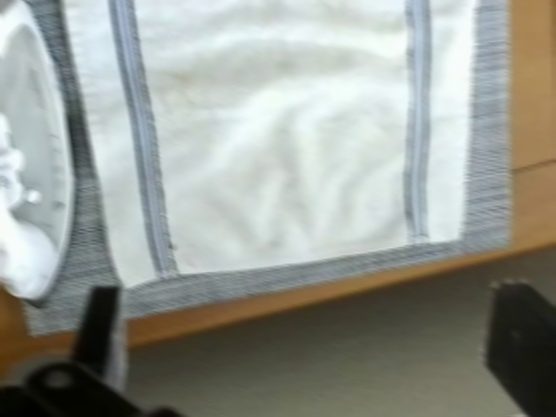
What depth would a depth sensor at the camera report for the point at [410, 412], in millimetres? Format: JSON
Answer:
{"value_mm": 620}
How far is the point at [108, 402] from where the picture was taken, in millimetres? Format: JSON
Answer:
{"value_mm": 104}
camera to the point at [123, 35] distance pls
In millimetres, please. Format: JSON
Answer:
{"value_mm": 521}
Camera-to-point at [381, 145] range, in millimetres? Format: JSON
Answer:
{"value_mm": 598}
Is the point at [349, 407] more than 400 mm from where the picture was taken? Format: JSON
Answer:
{"value": true}
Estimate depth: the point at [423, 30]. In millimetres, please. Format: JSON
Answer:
{"value_mm": 570}
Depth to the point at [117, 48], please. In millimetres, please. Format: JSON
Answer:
{"value_mm": 523}
